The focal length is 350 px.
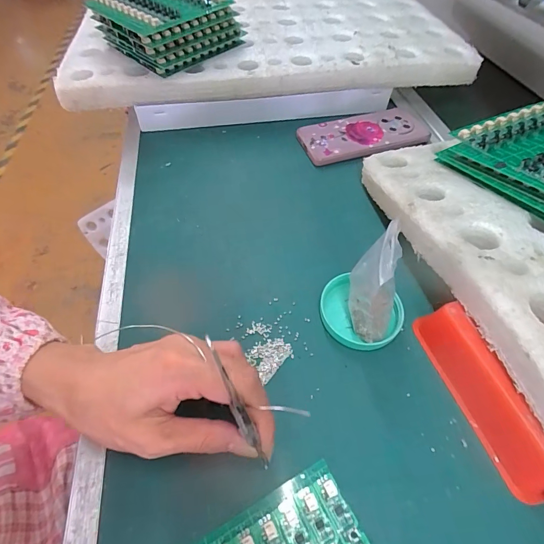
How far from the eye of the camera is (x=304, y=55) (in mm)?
439

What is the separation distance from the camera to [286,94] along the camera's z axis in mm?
438

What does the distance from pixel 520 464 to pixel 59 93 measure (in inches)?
21.69

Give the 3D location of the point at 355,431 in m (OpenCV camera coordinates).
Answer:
(0.058, 0.108, 0.259)

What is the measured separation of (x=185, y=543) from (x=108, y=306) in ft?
0.587

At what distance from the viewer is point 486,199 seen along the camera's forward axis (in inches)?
12.25

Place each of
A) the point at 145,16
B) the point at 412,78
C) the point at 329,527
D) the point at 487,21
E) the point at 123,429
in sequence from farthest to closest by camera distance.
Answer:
the point at 487,21, the point at 412,78, the point at 145,16, the point at 329,527, the point at 123,429

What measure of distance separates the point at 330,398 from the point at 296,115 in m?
0.367

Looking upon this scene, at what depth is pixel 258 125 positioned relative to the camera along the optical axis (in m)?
0.475

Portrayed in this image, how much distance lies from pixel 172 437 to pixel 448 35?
0.598 metres

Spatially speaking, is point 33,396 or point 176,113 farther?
point 176,113

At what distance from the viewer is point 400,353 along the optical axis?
290mm

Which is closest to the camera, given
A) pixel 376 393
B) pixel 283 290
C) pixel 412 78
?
pixel 376 393

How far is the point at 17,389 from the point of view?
224 mm

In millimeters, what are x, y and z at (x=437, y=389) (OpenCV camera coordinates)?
(122, 85, 276)

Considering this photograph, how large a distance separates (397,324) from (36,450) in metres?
0.394

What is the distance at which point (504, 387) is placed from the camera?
0.774 feet

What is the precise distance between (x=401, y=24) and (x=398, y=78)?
133mm

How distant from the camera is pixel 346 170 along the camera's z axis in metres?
0.417

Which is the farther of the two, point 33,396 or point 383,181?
point 383,181

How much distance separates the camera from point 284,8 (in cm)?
51.4

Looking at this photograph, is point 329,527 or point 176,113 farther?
point 176,113

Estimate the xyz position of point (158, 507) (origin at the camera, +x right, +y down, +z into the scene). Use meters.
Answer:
(-0.069, 0.141, 0.231)
